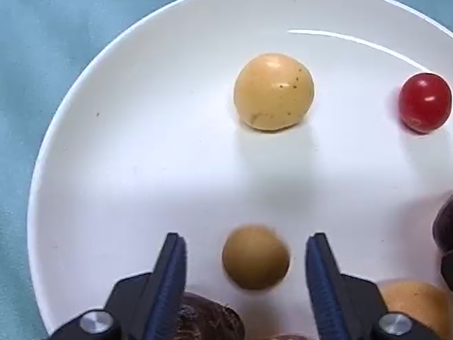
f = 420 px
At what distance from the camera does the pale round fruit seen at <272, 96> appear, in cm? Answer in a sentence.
The pale round fruit seen at <272, 96> lies at roughly 19.2 centimetres from the camera.
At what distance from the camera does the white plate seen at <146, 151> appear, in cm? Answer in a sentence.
The white plate seen at <146, 151> lies at roughly 20.3 centimetres from the camera.
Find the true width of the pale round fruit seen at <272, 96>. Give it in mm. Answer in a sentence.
To fit around the pale round fruit seen at <272, 96>, the fingers should spread 38 millimetres.
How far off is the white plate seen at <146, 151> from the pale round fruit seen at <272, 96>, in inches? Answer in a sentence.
Between the pale round fruit seen at <272, 96> and the white plate seen at <146, 151>, the distance is 2.6 inches.
